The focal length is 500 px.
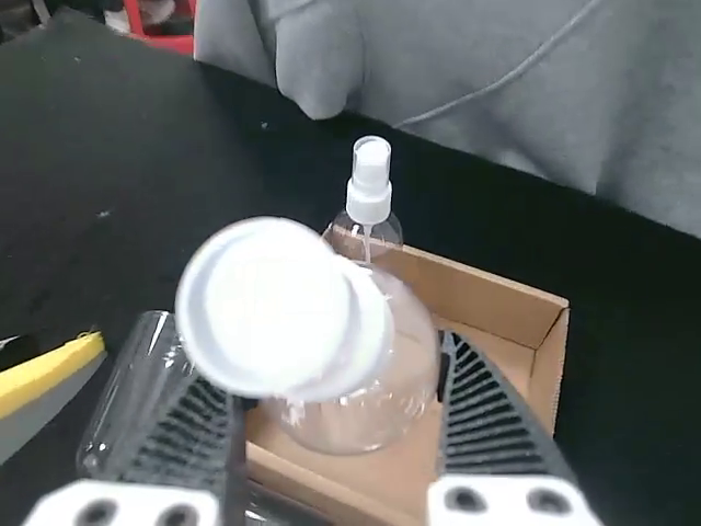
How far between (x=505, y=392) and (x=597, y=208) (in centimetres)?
34.9

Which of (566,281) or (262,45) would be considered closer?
(566,281)

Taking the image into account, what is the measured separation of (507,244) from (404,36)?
185 mm

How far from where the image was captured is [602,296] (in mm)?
349

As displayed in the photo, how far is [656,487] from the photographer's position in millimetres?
271

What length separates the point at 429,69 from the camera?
0.417 metres

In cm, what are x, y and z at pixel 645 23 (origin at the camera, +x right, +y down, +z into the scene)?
(19.4, -15.1, 31.9)

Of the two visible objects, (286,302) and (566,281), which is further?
(566,281)

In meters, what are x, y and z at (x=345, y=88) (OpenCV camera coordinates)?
(0.002, -0.161, 0.470)

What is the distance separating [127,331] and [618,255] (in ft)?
1.165

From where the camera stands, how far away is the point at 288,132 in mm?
465

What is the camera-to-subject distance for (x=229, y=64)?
0.533m

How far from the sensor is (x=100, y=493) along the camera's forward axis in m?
0.074

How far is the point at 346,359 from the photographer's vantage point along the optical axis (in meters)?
0.078

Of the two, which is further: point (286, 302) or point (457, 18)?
point (457, 18)

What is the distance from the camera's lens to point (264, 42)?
492 millimetres

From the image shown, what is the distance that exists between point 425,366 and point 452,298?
0.219 meters
